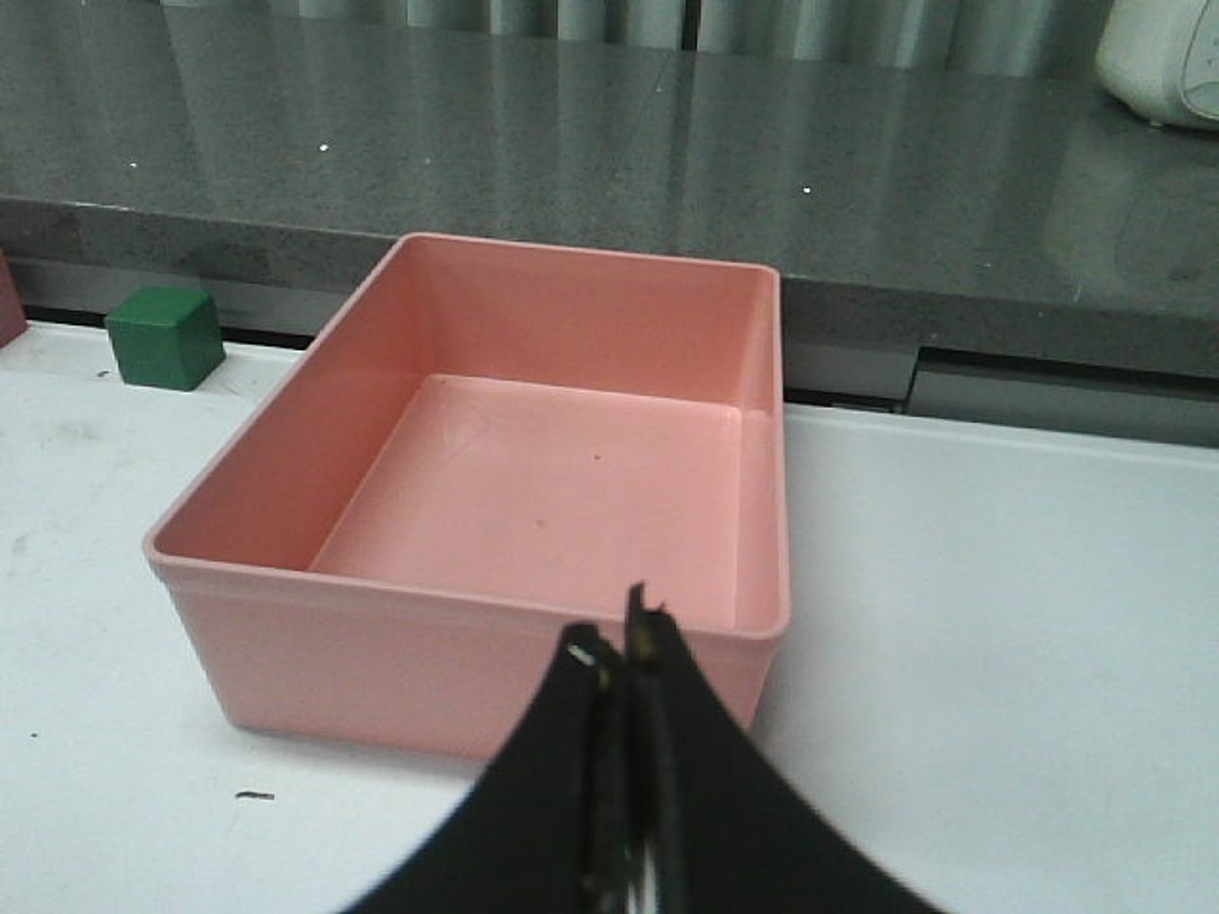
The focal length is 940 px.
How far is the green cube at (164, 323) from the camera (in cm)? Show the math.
Actual size ≈ 6.6 cm
Endpoints: (164, 288), (164, 387)
Size in pixels = 387 - 288 = 99 px
Distance from the camera = focal length · actual size / size in pixels = 940 · 6.6 / 99 = 62.7 cm
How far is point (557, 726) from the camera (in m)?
0.09
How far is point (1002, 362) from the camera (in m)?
0.63
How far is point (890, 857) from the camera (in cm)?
36.8
